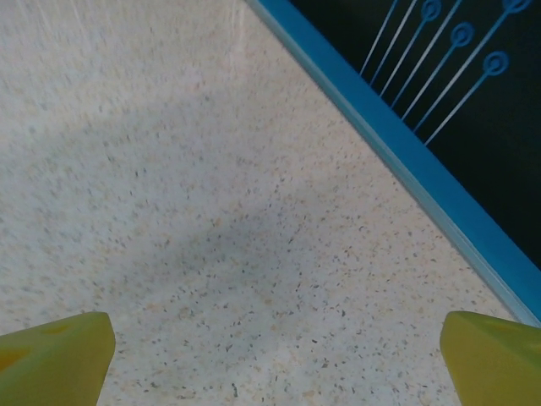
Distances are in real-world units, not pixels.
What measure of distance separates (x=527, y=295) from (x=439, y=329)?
0.300 feet

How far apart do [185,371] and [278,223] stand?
11.9 cm

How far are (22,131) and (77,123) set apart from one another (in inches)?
1.59

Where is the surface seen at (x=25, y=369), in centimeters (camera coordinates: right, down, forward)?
(-4.8, 3.2, 6.4)

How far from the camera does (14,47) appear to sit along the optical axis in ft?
1.003

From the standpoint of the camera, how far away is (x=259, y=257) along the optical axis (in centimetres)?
24.1

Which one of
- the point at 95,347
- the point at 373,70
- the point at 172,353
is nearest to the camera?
the point at 95,347

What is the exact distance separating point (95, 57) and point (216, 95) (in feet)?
0.403

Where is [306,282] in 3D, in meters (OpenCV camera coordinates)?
(0.025, 0.054, 0.237)

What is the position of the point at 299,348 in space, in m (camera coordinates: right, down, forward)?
(0.018, 0.092, 0.214)

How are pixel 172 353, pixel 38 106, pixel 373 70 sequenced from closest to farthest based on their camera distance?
pixel 172 353 → pixel 38 106 → pixel 373 70

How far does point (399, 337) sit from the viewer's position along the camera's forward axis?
22.7 centimetres

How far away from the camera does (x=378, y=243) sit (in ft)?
0.861

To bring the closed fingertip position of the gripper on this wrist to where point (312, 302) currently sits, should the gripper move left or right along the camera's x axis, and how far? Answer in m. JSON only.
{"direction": "right", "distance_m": 0.027}

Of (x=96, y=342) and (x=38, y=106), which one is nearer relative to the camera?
(x=96, y=342)

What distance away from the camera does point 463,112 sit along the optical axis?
11.52 inches

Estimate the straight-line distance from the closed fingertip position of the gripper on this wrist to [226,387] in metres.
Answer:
0.130

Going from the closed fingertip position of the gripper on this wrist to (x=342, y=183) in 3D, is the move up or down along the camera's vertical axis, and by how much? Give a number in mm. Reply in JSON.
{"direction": "up", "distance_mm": 55}

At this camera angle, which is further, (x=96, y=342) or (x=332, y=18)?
(x=332, y=18)

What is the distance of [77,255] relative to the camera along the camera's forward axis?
22.1 centimetres

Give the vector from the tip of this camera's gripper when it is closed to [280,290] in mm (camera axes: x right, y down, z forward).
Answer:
(5, 24, 138)

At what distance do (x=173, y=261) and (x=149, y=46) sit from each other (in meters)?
0.234

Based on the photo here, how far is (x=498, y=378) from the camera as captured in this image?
72 millimetres

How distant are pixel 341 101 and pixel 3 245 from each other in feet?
1.019

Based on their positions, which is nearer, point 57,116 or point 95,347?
point 95,347

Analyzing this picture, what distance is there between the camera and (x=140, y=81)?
31.0 centimetres

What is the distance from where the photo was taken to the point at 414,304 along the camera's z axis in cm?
24.2
